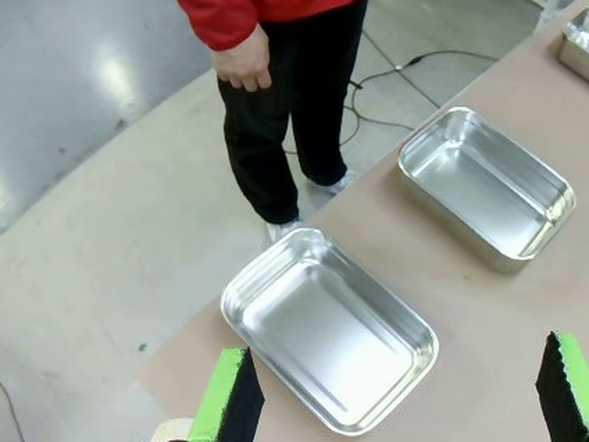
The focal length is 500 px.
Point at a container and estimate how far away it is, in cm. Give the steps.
Location: (495, 193)
Opposite edges: (422, 129), (548, 241)
Apparent span = √((548 - 422)² + (241 - 129)²) = 169 px
Physical span ≈ 19.0 cm
Distance = focal length × physical span / apparent span = 500 × 19.0 / 169 = 56.2 cm
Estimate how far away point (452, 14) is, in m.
2.079
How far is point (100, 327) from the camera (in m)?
1.365
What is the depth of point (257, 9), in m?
0.732
